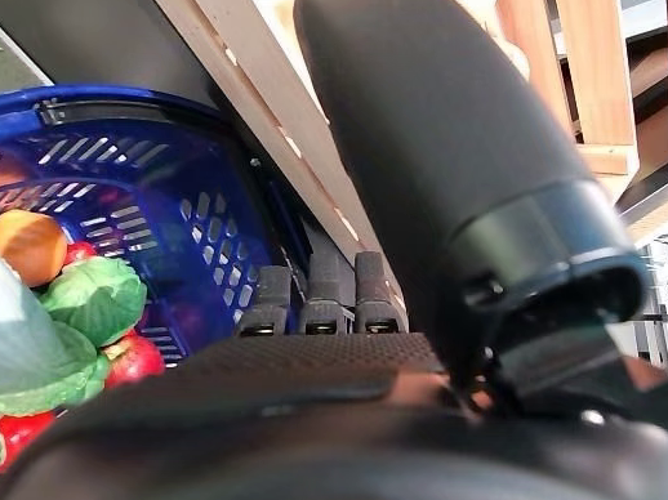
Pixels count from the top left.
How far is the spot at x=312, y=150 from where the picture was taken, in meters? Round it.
Its depth is about 0.27 meters.
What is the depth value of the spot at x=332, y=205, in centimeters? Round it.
Maybe 32 centimeters.
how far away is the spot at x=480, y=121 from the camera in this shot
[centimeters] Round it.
About 5 centimeters from the camera.
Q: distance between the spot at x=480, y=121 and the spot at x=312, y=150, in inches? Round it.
Roughly 9 inches.
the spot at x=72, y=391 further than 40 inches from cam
No.
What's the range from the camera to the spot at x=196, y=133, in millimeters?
Close to 332 millimeters.
